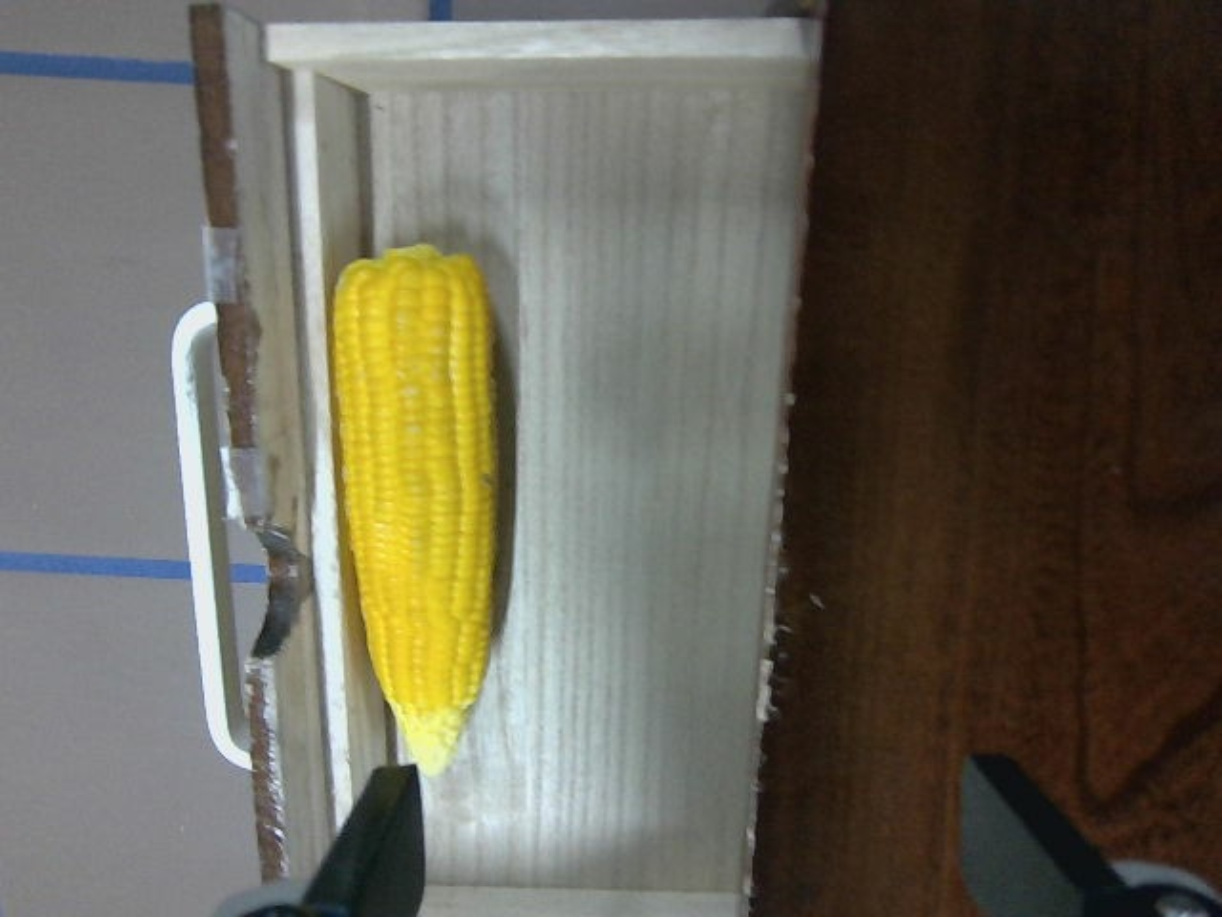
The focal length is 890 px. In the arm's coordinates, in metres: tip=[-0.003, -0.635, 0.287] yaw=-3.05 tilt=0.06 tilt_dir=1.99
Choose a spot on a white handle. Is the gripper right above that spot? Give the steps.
White handle: pixel (193, 354)
Going straight down, the gripper lands at: (645, 544)
Offset right in the picture ≈ -0.145 m
Offset up in the picture ≈ 0.074 m
Picture right, in the arm's axes = (cos(yaw), sin(yaw)) = (cos(-3.05), sin(-3.05)) = (-0.996, -0.091)
Picture up, in the arm's axes = (-sin(yaw), cos(yaw)) = (0.091, -0.996)
Move = offset right × picture right + offset up × picture up = -0.145 × (-0.996, -0.091) + 0.074 × (0.091, -0.996) = (0.151, -0.061) m
Target = tip + move = (-0.003, -0.635) + (0.151, -0.061) = (0.148, -0.696) m
Length of the move = √(0.151² + (-0.061)²) = 0.163 m
Lined up (within 0.02 m)? 0.163 ≥ 0.02, so no
